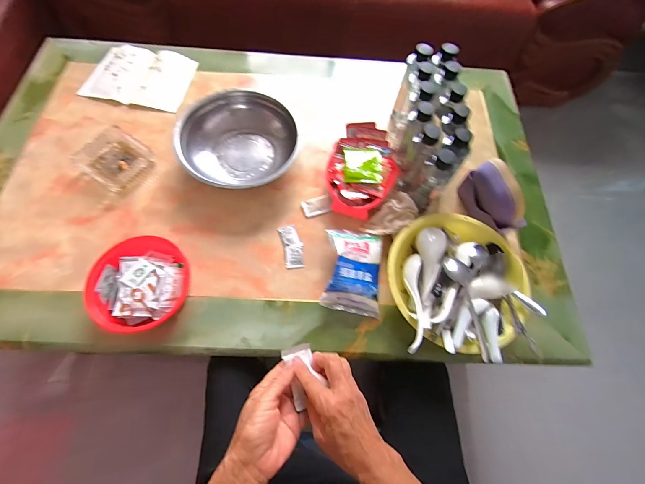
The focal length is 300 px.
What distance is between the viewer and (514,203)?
1.793ft

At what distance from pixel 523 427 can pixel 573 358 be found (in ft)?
2.519

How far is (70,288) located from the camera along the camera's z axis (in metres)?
0.562

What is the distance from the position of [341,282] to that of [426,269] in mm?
155

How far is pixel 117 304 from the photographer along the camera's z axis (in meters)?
0.517

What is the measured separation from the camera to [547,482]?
105.5 cm

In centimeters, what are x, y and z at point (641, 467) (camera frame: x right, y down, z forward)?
(82.5, 58.2, 78.2)

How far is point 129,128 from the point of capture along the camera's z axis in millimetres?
691

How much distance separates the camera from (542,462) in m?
1.066

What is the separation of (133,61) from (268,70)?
0.349m

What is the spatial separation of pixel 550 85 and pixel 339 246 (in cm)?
136.6

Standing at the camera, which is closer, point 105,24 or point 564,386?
point 564,386

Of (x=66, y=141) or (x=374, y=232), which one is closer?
(x=374, y=232)

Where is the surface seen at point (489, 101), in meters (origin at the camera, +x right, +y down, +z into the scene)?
(0.447, -0.377, 0.810)

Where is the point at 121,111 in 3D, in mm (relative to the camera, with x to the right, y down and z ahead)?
(-485, -316, 731)

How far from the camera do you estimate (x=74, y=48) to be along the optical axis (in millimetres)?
799

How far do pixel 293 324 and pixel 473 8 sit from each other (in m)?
1.345

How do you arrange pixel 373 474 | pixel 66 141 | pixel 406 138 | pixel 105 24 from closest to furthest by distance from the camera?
pixel 373 474 < pixel 406 138 < pixel 66 141 < pixel 105 24

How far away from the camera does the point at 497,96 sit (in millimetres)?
799

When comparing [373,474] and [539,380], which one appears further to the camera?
[539,380]

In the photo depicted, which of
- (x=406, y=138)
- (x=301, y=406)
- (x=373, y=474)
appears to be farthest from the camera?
(x=406, y=138)

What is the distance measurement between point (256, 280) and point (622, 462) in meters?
1.127

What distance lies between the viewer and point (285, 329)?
0.559 metres
